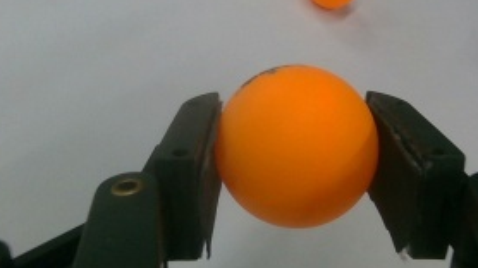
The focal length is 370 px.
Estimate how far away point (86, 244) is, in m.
0.054
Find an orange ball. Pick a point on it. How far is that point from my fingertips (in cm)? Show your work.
Where the fingertips would meet: pixel (288, 124), depth ~ 11.4 cm
Orange ball: pixel (298, 131), depth ~ 6.6 cm
Ahead = object depth - fingertip depth = 6.6 - 11.4 = -4.8 cm
Right of the fingertips ~ -0.2 cm
Down from the fingertips ~ -0.2 cm
Total distance = sqrt(ahead**2 + right**2 + down**2) = sqrt((-4.8)**2 + (-0.2)**2 + (-0.2)**2) = 4.8 cm
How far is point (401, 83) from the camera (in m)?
0.272
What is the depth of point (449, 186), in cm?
6.8
